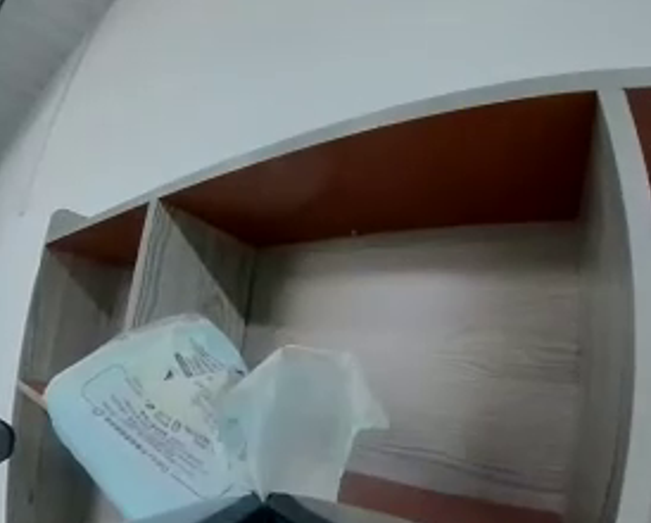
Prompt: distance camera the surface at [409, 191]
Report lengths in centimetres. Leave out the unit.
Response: 24.7

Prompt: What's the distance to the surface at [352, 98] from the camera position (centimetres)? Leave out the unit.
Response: 38.9

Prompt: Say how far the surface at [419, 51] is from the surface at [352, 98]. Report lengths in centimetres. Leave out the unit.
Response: 8.7

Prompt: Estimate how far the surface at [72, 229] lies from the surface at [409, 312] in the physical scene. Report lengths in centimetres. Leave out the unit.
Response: 39.8

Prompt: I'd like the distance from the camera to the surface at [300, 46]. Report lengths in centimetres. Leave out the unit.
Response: 47.3

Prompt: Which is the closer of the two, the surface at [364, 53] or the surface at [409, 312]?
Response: surface at [409, 312]

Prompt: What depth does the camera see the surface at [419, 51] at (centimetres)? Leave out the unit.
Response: 36.5

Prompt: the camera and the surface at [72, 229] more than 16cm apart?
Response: yep

